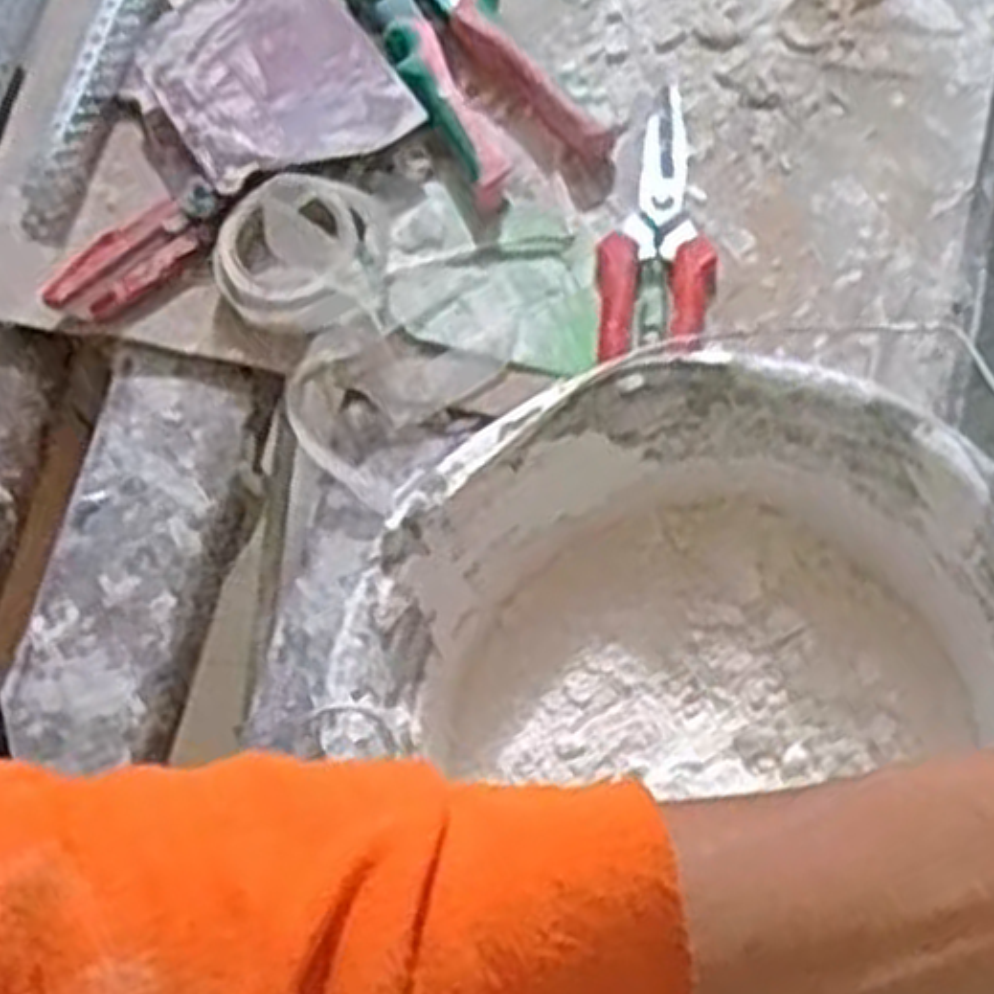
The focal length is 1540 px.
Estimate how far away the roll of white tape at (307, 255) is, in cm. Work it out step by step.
Opposite edges: (211, 258), (382, 258)
Real size ~ 7.7 cm
Size in the image = 382 - 211 = 171 px
Distance from the camera = focal length * real size / size in the image = 1540 * 7.7 / 171 = 69.3 cm
